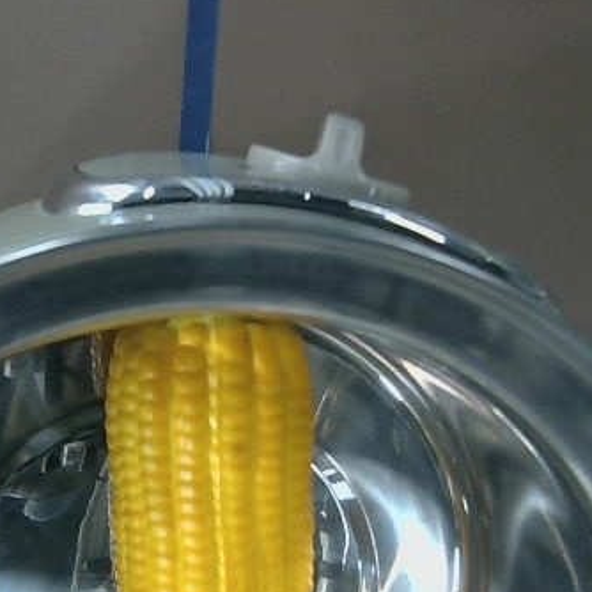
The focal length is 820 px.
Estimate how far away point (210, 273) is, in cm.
14.8
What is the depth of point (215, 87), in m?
0.265
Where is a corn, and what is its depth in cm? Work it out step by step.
Pixel: (210, 426)
Edges: (117, 563), (312, 563)
Size in the image = 312 - 117 = 195 px
Actual size ≈ 4.9 cm
Depth = focal length × actual size / size in the image = 820 × 4.9 / 195 = 20.6 cm
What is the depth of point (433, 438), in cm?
23.8
